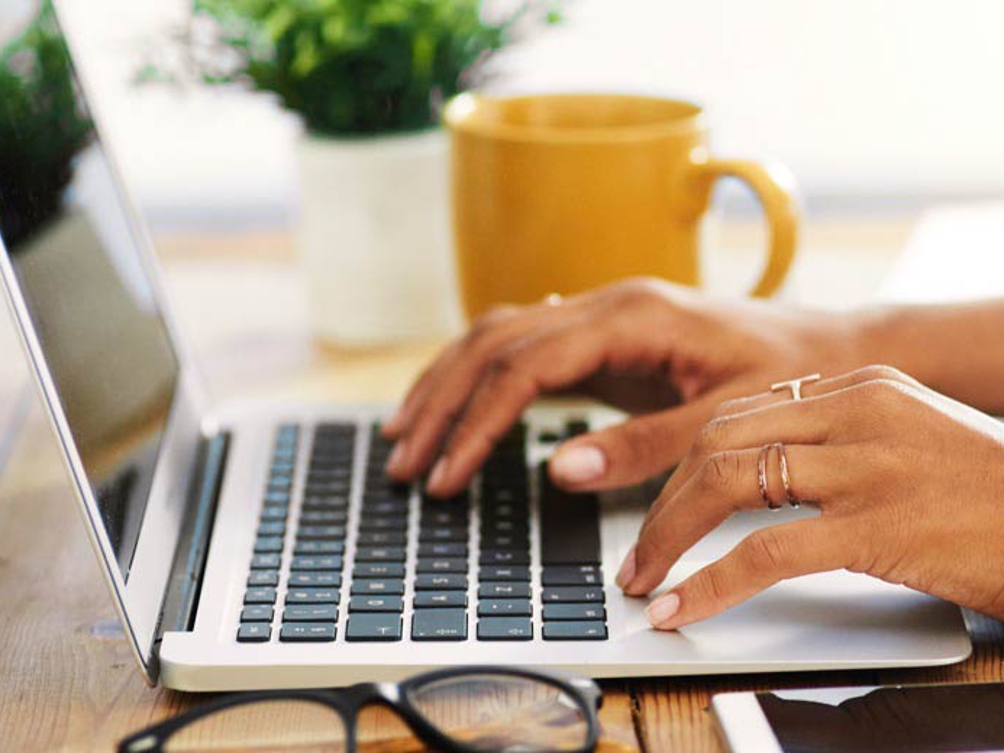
Question: How wide is the white ceramic pot from the gripper's point of view?
(1) 12 cm (2) 27 cm (3) 6 cm (4) 3 cm
Answer: 3

Question: Which of the white ceramic pot and the laptop keyboard is at the front, depth-wise?
(1) the laptop keyboard (2) the white ceramic pot
Answer: 1

Question: So how long's the yellow mug?
(1) 7 cm (2) 12 cm
Answer: 2

